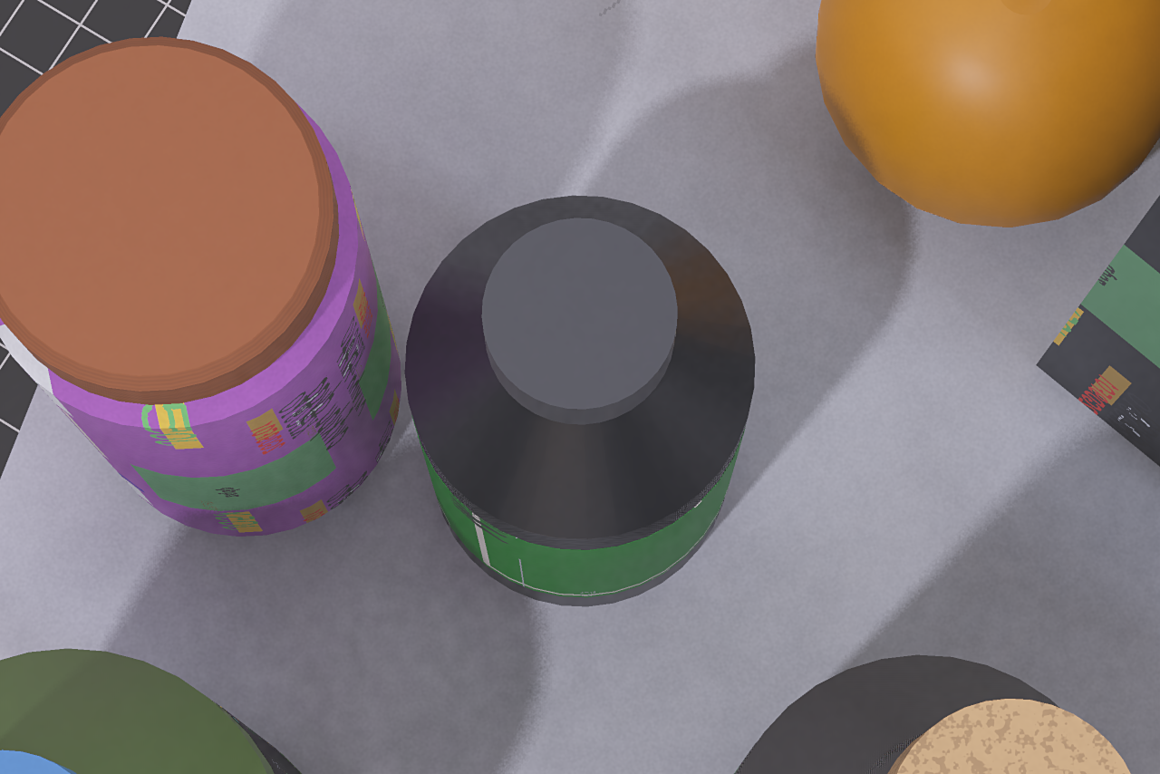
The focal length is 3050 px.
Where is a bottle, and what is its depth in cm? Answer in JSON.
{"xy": [580, 396], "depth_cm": 46.5}
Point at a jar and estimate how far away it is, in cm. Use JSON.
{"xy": [195, 284], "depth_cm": 45.7}
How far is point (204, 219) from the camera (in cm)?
45.9
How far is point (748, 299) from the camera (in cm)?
60.2
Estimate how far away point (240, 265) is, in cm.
45.8
